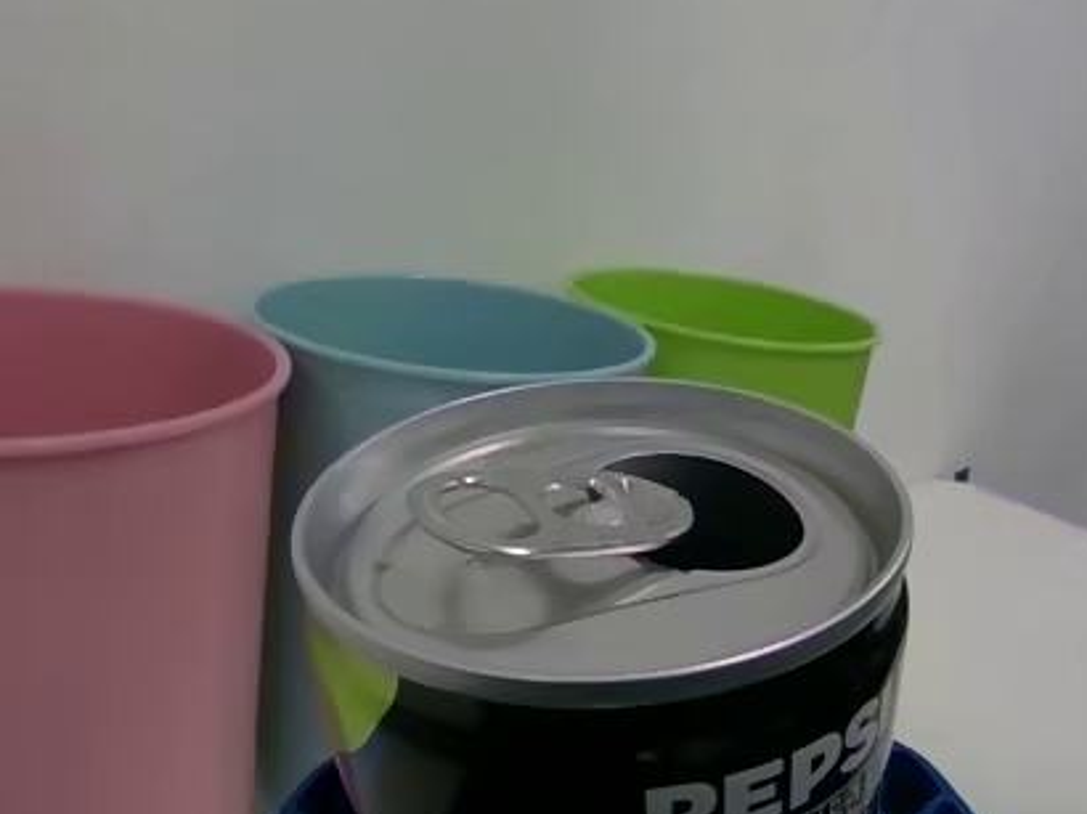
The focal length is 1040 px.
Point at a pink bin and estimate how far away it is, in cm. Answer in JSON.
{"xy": [133, 481], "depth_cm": 26.9}
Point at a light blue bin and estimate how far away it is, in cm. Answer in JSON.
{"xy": [351, 359], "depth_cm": 35.5}
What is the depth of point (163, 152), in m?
0.41
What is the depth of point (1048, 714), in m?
0.63
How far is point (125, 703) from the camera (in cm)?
29.2
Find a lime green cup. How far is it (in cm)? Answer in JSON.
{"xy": [788, 346], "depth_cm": 47.4}
